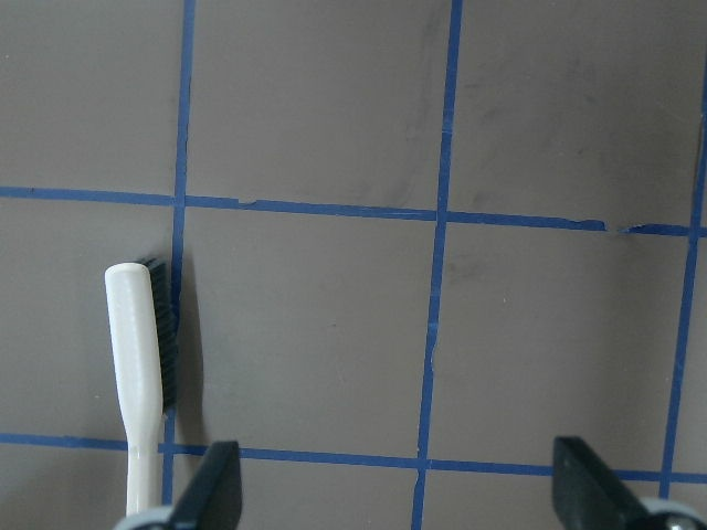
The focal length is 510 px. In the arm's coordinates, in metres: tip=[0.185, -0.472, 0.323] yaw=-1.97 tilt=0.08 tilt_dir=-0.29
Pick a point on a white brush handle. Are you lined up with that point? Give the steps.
White brush handle: at (128, 287)
Where the gripper would land: (373, 323)
Error right in the picture ≈ -0.206 m
Error up in the picture ≈ 0.040 m
Picture right, in the arm's axes = (cos(yaw), sin(yaw)) = (cos(-1.97), sin(-1.97)) = (-0.389, -0.921)
Picture up, in the arm's axes = (-sin(yaw), cos(yaw)) = (0.921, -0.389)
Move = error right · picture right + error up · picture up = -0.206 · (-0.389, -0.921) + 0.040 · (0.921, -0.389) = (0.117, 0.174) m
Target = tip + move = (0.185, -0.472) + (0.117, 0.174) = (0.302, -0.298) m
Length of the move = √(0.117² + 0.174²) = 0.210 m
Lined up (within 0.02 m)? 0.210 ≥ 0.02, so no
